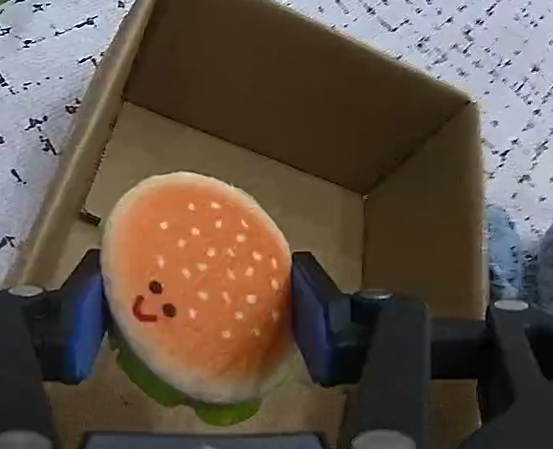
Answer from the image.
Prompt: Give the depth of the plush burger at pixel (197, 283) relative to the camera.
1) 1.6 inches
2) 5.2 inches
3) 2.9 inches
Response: 2) 5.2 inches

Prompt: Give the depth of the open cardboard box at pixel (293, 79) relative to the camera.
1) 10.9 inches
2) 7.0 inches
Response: 1) 10.9 inches

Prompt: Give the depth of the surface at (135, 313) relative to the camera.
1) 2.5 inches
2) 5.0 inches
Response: 2) 5.0 inches

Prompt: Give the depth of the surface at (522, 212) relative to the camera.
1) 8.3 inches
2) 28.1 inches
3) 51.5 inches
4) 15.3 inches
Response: 4) 15.3 inches

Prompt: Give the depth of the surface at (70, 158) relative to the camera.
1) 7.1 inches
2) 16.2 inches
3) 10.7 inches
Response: 1) 7.1 inches

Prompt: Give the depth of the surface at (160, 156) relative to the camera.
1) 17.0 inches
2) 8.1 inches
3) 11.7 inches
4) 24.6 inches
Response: 3) 11.7 inches

